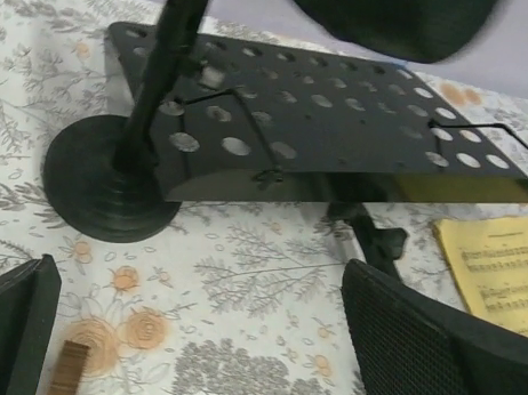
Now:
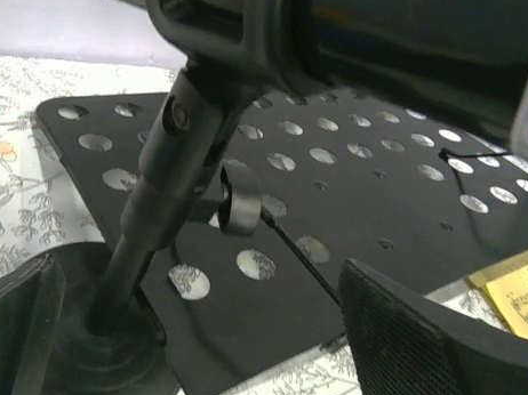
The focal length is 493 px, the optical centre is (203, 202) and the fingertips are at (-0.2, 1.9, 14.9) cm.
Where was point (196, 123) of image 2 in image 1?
[179, 2]
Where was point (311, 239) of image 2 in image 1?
[284, 144]
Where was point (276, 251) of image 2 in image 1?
[252, 142]
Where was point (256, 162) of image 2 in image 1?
[264, 92]
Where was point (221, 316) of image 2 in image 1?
[201, 163]
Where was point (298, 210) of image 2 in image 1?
[282, 126]
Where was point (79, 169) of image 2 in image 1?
[130, 67]
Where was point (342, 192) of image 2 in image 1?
[325, 125]
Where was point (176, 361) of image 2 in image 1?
[162, 175]
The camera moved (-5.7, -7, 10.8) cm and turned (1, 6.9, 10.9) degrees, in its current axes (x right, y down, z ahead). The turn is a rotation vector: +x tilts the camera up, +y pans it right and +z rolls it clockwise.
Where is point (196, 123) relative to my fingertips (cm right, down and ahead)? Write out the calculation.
Match in image 1: (179, 2)
Lens distortion: small
Without the rotation = (179, 2) rotated by (-1, -6.9, -10.9) degrees = (82, 22)
Parallax in x = 82 − 196 = -114 px
Pixels from centre = 82 − 203 = -121 px
Depth = (focal length × move right − pixels from centre × move ahead) / parallax = (493 × (-5.7) − (-121) × 10.8) / (-114) = (-2810.1 − (-1306.8)) / (-114) = -1503.3 / (-114) = 13.2 cm
Right of the camera = (x − centre x) × depth / focal length = (196 − 203) × 13.2 / 493 = -0.2 cm
Down from the camera = (y − centre y) × depth / focal length = (123 − 202) × 13.2 / 493 = -2.1 cm
Offset = (right, down, depth) − fingertips = (-0.2, -2.1, 13.2) − (-0.2, 1.9, 14.9) = (0.0, -4.0, -1.7) cm
Between the fingers? no
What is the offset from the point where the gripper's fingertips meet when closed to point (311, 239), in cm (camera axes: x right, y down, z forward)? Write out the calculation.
Match in image 1: (284, 144)
Lens distortion: small
Without the rotation = (284, 144) rotated by (-1, -6.9, -10.9) degrees = (213, 145)
Parallax in x = 213 − 311 = -98 px
Pixels from centre = 213 − 203 = 10 px
Depth = (focal length × move right − pixels from centre × move ahead) / parallax = (493 × (-5.7) − 10 × 10.8) / (-98) = (-2810.1 − 108) / (-98) = -2918.1 / (-98) = 29.8 cm
Right of the camera = (x − centre x) × depth / focal length = (311 − 203) × 29.8 / 493 = 6.5 cm
Down from the camera = (y − centre y) × depth / focal length = (239 − 202) × 29.8 / 493 = 2.2 cm
Offset = (right, down, depth) − fingertips = (6.5, 2.2, 29.8) − (-0.2, 1.9, 14.9) = (6.7, 0.3, 14.9) cm
Between the fingers? no
